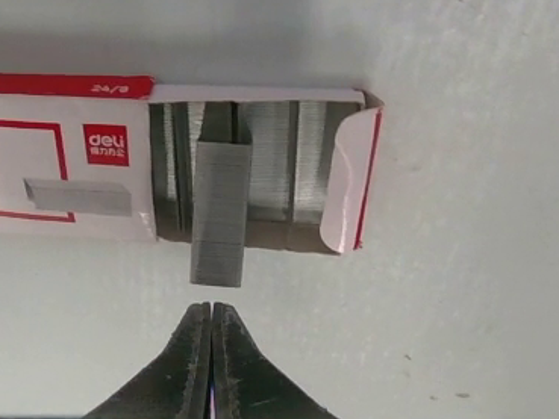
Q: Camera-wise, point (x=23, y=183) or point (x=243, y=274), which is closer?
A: point (x=23, y=183)
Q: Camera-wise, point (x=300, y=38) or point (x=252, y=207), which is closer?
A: point (x=300, y=38)
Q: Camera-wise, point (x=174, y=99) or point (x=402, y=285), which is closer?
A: point (x=174, y=99)
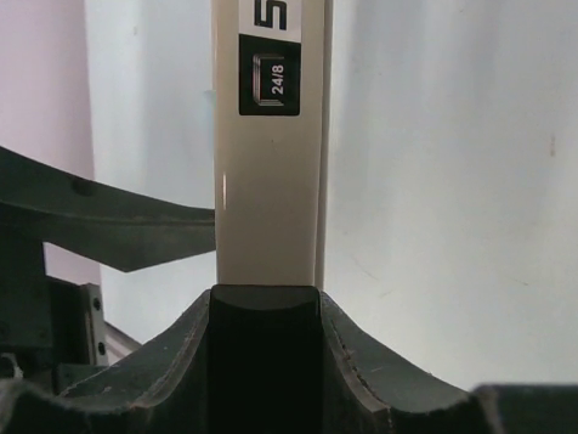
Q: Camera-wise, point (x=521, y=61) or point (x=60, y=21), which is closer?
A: point (x=521, y=61)
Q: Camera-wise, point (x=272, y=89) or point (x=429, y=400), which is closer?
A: point (x=429, y=400)
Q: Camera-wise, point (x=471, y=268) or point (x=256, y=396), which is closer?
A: point (x=256, y=396)
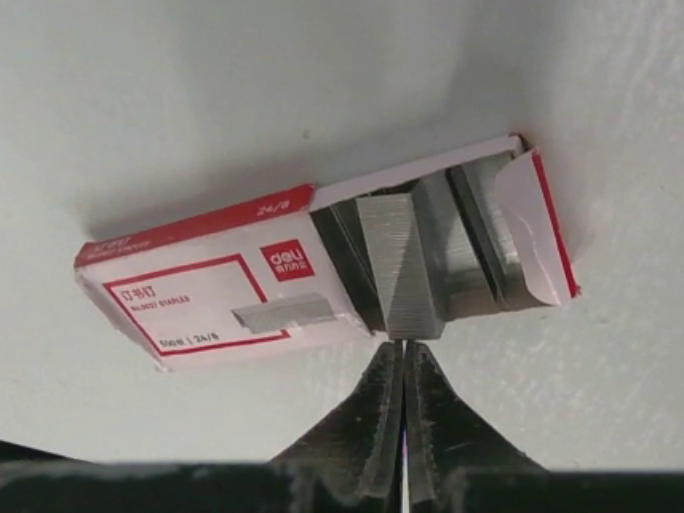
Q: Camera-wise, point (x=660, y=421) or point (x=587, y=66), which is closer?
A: point (x=587, y=66)
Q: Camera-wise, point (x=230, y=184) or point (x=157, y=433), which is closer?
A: point (x=230, y=184)
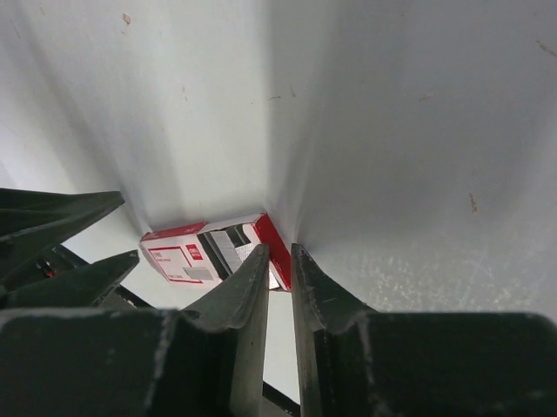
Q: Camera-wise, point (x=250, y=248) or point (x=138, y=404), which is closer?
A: point (x=138, y=404)
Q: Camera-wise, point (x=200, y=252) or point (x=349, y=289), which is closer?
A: point (x=349, y=289)
